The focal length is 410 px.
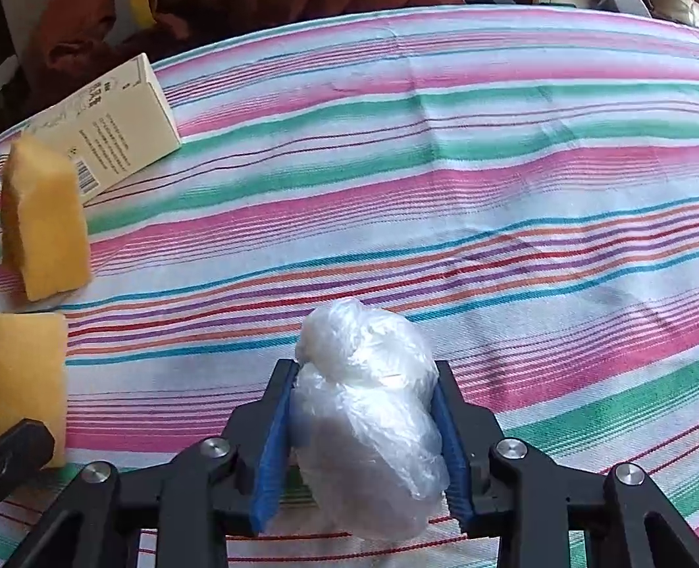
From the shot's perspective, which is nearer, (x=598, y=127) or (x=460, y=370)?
(x=460, y=370)

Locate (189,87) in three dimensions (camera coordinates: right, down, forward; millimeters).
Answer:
(-116, -140, 250)

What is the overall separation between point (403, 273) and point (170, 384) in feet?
0.333

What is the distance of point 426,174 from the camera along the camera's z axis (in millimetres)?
179

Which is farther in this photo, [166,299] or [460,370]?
[166,299]

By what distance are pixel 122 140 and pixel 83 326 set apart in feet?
0.343

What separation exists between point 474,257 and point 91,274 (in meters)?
0.182

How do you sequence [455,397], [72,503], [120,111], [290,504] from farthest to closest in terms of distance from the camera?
[120,111] → [290,504] → [455,397] → [72,503]

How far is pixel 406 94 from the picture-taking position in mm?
210

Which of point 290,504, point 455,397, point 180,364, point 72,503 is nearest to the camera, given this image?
point 72,503

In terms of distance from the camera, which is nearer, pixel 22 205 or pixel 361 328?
pixel 361 328

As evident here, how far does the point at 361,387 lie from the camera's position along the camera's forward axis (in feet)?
0.307

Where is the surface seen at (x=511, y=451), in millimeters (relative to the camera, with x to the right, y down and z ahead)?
(34, 36, 76)

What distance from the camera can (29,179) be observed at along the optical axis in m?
0.133

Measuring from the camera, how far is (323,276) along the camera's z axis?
0.159 meters

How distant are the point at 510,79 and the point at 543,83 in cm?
2.2

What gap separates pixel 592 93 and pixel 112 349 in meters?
0.295

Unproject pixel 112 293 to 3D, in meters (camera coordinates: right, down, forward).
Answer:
(-0.114, 0.006, 0.170)

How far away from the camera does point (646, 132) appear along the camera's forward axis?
0.575 ft

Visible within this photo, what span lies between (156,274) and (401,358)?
12.6cm

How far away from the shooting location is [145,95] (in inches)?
7.00

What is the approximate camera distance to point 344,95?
0.217 metres

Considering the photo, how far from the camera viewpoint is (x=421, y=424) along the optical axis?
0.294ft
